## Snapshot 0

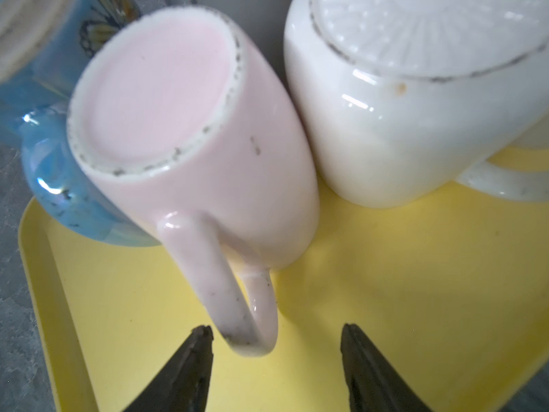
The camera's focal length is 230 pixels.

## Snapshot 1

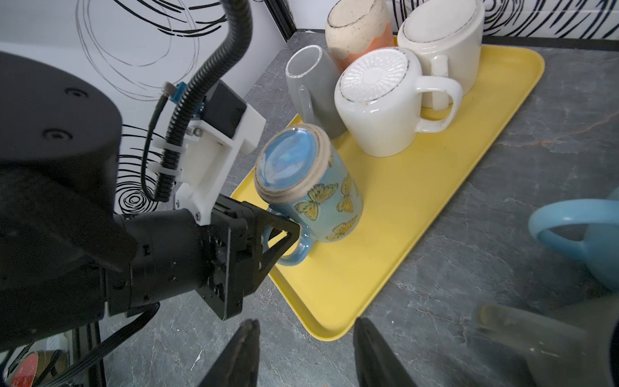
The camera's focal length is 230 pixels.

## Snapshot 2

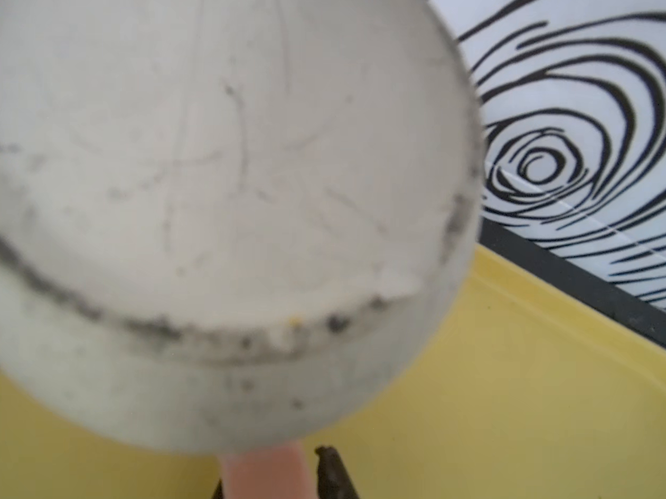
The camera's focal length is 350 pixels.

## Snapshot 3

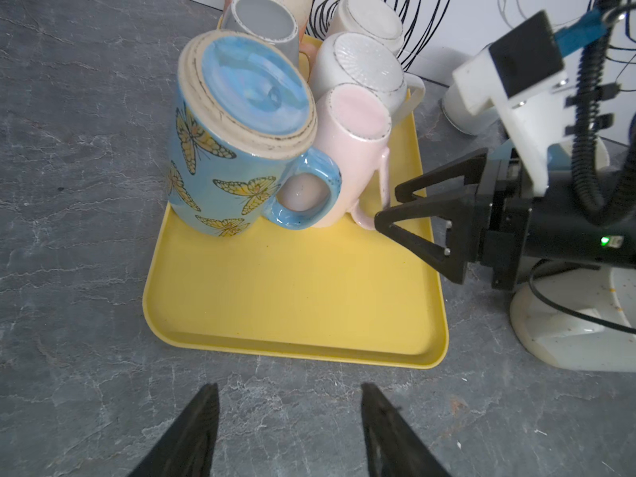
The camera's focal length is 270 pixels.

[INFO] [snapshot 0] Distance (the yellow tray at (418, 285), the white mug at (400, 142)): 87 mm
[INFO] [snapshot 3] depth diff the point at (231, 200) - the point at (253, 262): -62 mm
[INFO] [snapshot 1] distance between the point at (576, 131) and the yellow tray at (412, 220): 167 mm
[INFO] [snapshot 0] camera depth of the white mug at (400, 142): 67 mm
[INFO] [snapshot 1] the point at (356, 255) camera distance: 266 mm
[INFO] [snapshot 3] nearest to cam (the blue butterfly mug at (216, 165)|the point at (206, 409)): the point at (206, 409)
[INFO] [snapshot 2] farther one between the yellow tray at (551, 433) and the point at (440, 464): the yellow tray at (551, 433)
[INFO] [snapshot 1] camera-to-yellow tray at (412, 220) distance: 254 mm
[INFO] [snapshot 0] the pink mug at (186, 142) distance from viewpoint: 54 mm
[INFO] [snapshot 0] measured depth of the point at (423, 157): 71 mm
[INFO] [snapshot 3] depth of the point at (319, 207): 217 mm
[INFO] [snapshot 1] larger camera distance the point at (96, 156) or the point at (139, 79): the point at (139, 79)
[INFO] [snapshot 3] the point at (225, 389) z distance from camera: 192 mm
